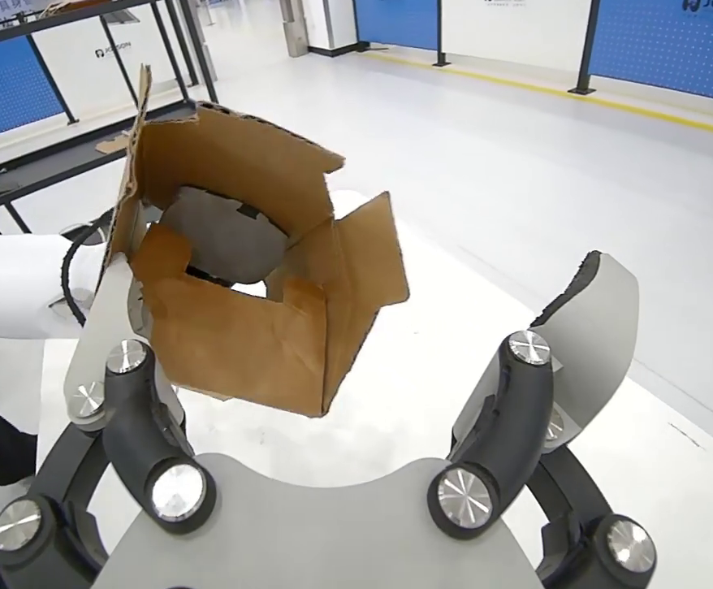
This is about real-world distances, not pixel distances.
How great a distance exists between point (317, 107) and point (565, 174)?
1.944m

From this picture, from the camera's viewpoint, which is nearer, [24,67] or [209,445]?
[209,445]

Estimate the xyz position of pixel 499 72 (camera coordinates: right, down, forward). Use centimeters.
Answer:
(112.9, -177.0, 297.8)

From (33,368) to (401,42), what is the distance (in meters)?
3.739

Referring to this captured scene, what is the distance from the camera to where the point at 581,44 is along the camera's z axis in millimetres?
2351

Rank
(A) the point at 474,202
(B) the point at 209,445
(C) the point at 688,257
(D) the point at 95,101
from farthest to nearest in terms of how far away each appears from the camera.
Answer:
1. (D) the point at 95,101
2. (A) the point at 474,202
3. (C) the point at 688,257
4. (B) the point at 209,445

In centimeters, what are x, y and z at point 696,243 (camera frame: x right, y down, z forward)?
(125.4, -17.5, 144.5)

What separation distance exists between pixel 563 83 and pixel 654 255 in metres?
1.873

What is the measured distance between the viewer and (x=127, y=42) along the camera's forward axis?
2.805m

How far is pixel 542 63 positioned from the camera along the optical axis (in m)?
2.614

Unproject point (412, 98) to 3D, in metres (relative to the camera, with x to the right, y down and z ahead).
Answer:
(0.379, -1.455, 2.806)

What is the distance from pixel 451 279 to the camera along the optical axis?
556mm

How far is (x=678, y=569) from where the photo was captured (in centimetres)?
31.5

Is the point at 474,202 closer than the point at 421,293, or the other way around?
the point at 421,293

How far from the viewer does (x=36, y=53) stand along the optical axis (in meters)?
2.558

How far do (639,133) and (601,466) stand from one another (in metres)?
2.357

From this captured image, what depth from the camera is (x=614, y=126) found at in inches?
84.14

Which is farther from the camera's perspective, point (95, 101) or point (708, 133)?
point (95, 101)

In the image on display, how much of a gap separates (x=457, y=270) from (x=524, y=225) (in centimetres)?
122.4

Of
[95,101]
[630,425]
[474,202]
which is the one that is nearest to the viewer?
[630,425]

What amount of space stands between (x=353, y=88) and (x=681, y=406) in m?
3.048

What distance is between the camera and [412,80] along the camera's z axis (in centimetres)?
311.8

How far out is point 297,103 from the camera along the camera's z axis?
10.076 ft
